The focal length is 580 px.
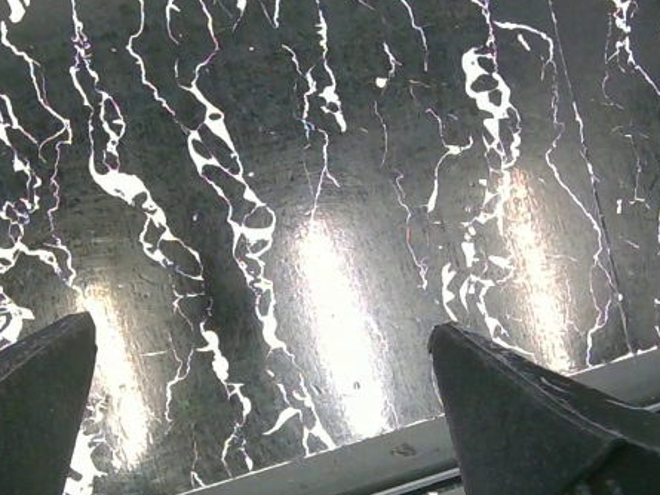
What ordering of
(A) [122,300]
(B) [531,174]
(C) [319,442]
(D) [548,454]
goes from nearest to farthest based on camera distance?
(D) [548,454] → (A) [122,300] → (C) [319,442] → (B) [531,174]

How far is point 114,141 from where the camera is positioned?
30.7 cm

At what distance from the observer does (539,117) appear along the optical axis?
1.168 feet

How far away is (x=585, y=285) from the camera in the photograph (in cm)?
36.0

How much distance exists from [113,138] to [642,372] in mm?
346

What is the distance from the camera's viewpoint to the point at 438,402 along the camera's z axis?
1.121ft

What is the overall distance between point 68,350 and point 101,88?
0.225 meters

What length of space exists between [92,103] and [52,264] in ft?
0.297

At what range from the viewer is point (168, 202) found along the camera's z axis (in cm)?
31.2

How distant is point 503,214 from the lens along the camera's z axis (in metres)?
0.351

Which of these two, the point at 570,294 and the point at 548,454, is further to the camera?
the point at 570,294

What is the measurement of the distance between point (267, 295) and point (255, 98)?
0.111 m

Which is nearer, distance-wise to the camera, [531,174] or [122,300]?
[122,300]

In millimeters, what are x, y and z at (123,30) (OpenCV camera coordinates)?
(-113, -119, 309)

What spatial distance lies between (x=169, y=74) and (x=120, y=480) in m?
0.226

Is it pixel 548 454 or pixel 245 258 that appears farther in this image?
pixel 245 258

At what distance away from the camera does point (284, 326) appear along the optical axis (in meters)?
0.324

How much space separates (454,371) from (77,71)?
0.869 feet

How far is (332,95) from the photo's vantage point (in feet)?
1.088

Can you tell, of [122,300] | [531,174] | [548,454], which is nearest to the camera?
[548,454]

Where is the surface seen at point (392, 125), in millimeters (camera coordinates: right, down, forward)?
(35, -70, 338)

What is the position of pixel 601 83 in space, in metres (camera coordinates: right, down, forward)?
(0.162, -0.098, 0.364)

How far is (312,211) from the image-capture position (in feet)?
1.077
